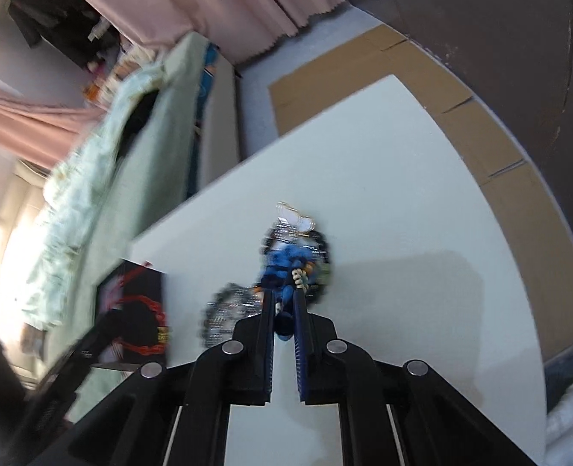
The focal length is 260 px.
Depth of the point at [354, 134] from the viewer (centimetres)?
20.3
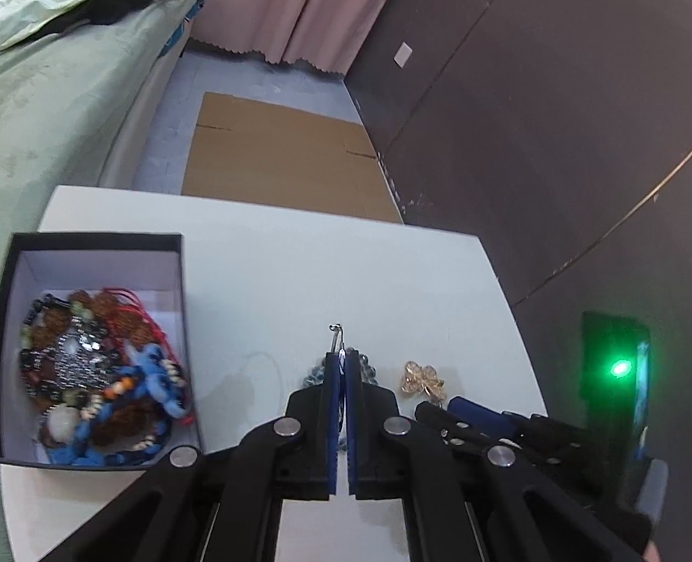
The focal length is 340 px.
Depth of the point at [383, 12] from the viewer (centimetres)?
120.2
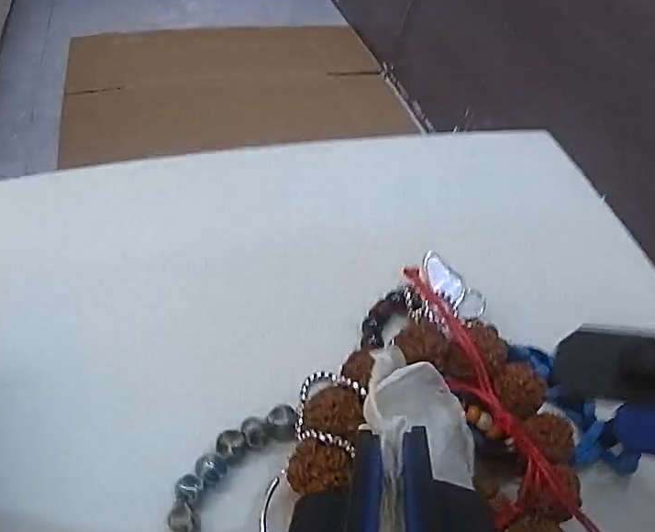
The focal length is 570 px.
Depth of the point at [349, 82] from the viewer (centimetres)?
115.6
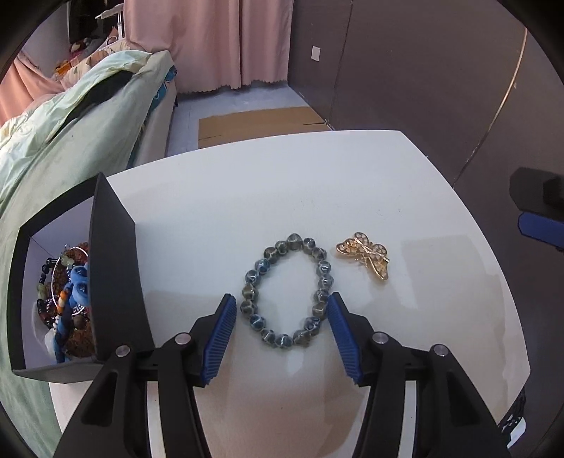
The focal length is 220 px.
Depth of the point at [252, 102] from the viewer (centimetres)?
116.7
